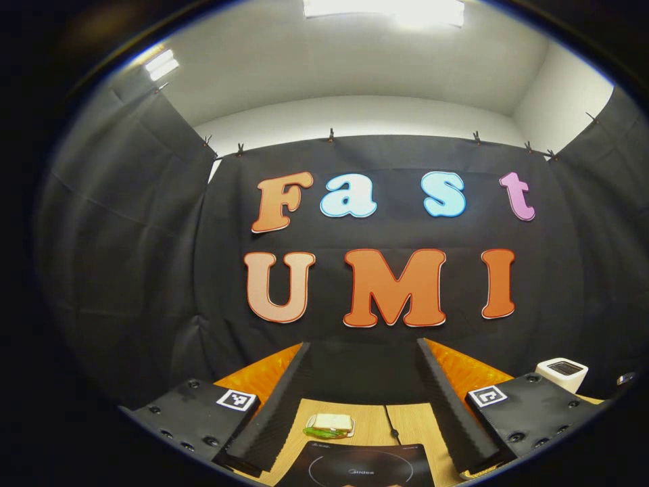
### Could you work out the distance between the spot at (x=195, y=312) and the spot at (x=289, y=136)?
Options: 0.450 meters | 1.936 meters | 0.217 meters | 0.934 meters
1.936 meters

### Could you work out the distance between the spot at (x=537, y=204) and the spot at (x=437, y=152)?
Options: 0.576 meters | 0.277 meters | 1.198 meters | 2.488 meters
0.576 meters

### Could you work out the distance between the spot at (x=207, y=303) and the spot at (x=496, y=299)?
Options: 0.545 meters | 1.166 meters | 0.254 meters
1.166 meters

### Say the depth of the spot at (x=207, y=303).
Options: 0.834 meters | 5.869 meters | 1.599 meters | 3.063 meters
0.834 meters

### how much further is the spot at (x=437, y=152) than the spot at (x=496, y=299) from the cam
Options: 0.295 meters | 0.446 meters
0.295 meters

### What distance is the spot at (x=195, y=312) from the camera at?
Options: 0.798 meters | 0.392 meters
0.798 meters

